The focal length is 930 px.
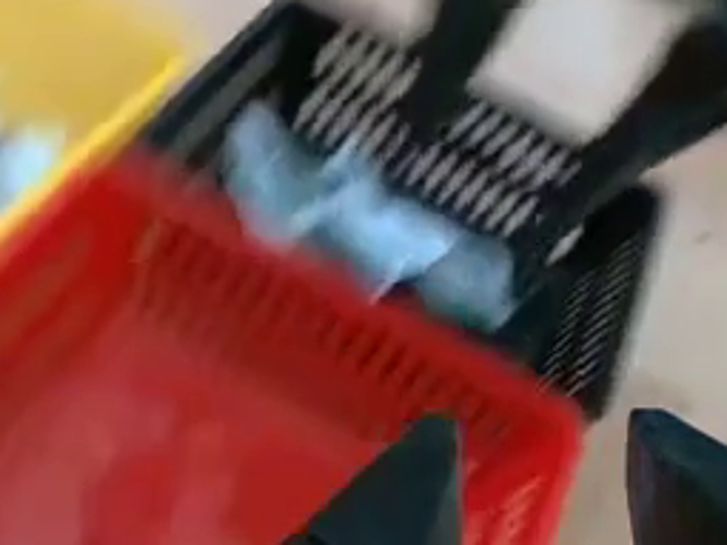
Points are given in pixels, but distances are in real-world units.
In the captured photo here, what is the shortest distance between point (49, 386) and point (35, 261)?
4.8cm

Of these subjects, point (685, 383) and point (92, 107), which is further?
point (685, 383)

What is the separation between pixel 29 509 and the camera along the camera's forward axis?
248 mm

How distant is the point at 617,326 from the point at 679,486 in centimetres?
20.0

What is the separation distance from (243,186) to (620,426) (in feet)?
0.512

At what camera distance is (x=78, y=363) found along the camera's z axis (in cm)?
27.7

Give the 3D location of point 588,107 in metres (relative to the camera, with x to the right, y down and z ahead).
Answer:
(0.107, -0.079, 0.432)

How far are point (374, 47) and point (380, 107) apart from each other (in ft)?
0.073

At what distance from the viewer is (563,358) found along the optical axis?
0.302 metres

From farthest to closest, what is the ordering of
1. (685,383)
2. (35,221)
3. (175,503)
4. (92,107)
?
1. (685,383)
2. (92,107)
3. (175,503)
4. (35,221)

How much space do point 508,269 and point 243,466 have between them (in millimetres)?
129

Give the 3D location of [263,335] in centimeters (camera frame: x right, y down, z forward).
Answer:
(-2.8, 1.8, 27.1)

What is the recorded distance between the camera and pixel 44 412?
265 mm

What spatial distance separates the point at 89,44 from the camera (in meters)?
0.301

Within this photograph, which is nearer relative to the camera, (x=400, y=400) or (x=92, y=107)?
(x=400, y=400)

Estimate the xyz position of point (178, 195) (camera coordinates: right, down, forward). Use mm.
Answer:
(-49, -21, 255)

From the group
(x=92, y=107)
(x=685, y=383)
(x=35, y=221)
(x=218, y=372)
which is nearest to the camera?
(x=35, y=221)

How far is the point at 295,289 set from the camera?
0.256m

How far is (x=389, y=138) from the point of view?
13.69 inches

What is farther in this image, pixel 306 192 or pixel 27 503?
pixel 306 192

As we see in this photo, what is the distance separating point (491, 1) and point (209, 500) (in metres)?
0.159

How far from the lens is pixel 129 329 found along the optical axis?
286 mm

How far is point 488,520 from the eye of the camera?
256 mm
